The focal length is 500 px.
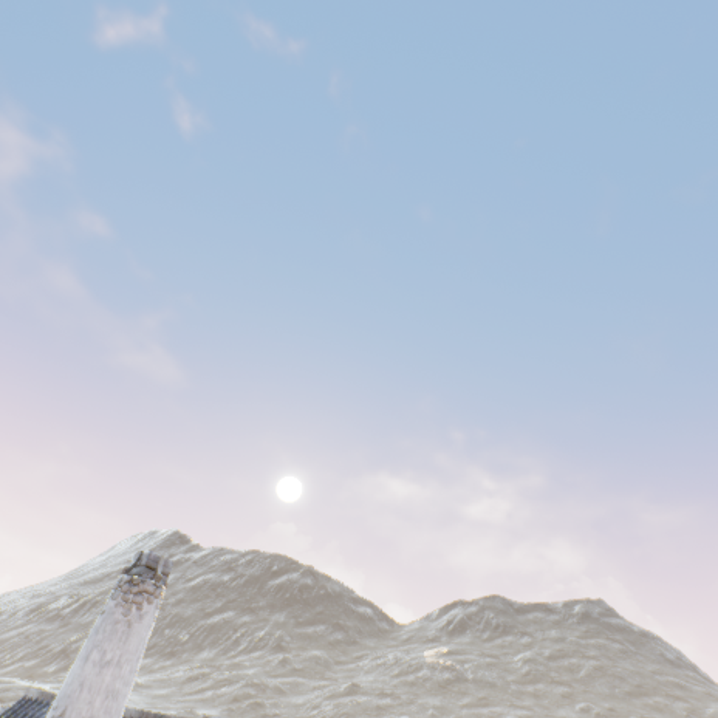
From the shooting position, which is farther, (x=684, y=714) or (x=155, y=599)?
(x=684, y=714)

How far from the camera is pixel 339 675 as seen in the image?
7324cm

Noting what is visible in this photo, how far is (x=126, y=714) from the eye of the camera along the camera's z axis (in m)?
9.02

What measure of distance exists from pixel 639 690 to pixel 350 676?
150 ft

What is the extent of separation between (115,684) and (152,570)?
162 centimetres

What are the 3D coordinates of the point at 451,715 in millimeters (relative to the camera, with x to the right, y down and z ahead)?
(11743, 45927, 57618)

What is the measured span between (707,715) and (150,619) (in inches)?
3646

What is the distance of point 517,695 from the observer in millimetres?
66491

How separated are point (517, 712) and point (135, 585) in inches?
2858

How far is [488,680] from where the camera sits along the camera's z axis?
70215mm

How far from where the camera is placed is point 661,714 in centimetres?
6436

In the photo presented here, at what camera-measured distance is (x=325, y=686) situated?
222ft

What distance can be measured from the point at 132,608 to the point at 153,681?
254 ft

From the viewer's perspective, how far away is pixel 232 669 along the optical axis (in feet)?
234

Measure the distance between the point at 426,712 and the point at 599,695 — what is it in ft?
100

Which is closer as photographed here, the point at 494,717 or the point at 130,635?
the point at 130,635

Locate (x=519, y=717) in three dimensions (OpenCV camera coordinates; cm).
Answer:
(2056, 4650, 5785)

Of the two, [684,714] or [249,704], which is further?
[684,714]

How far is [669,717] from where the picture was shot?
208ft

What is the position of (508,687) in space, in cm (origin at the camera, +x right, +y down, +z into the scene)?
(2260, 5039, 6873)

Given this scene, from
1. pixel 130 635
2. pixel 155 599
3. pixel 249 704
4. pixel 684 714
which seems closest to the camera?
pixel 130 635

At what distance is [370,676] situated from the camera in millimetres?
71220

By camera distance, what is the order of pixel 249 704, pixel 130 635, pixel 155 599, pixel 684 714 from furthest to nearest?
pixel 684 714 → pixel 249 704 → pixel 155 599 → pixel 130 635
